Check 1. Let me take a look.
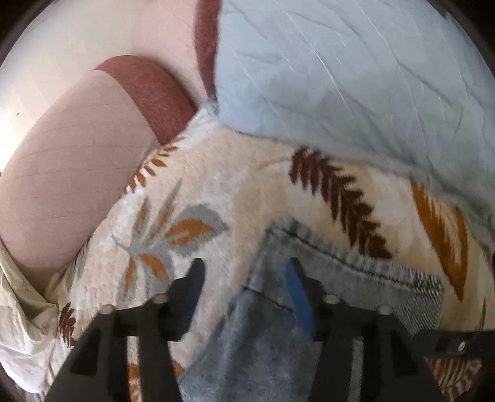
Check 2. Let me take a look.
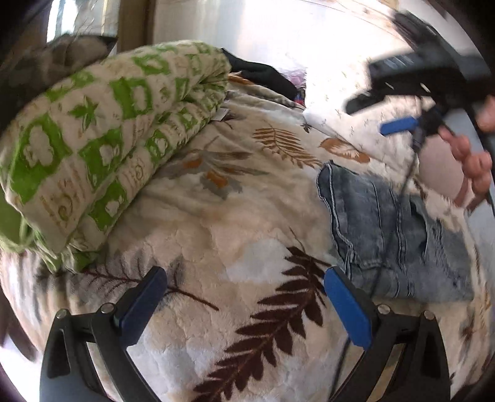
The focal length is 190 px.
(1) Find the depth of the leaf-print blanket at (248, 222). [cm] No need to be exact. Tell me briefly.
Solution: Close to 18 cm.
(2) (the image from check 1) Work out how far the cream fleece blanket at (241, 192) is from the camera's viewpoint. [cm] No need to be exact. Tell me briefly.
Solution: About 15 cm from the camera.
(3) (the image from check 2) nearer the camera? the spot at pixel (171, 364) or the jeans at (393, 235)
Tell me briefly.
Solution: the spot at pixel (171, 364)
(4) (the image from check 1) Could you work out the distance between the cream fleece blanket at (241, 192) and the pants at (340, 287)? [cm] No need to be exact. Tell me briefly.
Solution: approx 10 cm
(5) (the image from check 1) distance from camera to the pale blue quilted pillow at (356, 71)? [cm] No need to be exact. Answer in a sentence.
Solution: The camera is 13 cm from the pale blue quilted pillow at (356, 71).
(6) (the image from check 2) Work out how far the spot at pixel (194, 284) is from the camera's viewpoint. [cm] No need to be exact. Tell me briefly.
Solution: Approximately 14 cm.
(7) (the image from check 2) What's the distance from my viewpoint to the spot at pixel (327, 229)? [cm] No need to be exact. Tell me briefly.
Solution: Maybe 21 cm.
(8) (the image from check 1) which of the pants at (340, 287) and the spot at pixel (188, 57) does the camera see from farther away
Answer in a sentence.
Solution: The spot at pixel (188, 57) is further.
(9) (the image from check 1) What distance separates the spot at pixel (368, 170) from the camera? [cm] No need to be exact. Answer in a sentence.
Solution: It's 17 cm away.
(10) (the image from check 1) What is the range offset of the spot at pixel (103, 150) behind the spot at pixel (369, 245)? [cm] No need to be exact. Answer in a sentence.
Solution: The spot at pixel (103, 150) sits 7 cm further back.
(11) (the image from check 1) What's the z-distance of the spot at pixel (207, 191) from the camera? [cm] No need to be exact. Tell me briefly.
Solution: Looks like 16 cm.
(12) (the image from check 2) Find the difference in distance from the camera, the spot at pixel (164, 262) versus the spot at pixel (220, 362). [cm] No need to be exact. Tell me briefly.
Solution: Close to 4 cm.
